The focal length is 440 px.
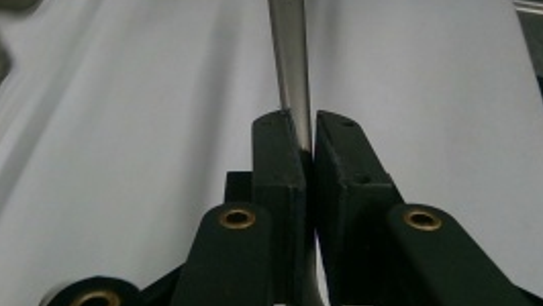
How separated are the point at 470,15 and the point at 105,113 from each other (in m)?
0.205

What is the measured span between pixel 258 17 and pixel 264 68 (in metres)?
0.037

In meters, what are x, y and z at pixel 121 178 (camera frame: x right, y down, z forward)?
(-0.062, 0.010, 0.183)

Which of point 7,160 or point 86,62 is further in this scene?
point 86,62

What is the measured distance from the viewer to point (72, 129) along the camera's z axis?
0.634 ft

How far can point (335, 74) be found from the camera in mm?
220

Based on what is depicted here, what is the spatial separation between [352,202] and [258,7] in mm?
188

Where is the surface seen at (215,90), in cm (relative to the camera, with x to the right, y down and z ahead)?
(-2.7, -3.0, 21.0)

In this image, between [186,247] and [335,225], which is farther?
[186,247]

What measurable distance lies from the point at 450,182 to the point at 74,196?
15.7 centimetres

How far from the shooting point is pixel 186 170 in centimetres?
18.7

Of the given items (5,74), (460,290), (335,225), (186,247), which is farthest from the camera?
(5,74)

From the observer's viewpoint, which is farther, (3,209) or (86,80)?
(86,80)

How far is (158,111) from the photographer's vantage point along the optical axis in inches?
7.94

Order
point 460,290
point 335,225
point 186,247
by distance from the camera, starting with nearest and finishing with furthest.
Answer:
1. point 460,290
2. point 335,225
3. point 186,247

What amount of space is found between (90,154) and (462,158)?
0.535 feet

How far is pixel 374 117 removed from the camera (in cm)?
20.9

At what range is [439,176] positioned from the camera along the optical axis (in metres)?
0.195

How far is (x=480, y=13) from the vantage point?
0.822 feet

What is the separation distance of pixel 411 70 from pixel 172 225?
14.0 centimetres

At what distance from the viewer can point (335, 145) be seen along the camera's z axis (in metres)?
0.089

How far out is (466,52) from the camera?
0.234 metres

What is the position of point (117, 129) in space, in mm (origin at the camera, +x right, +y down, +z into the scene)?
(-68, -11, 195)
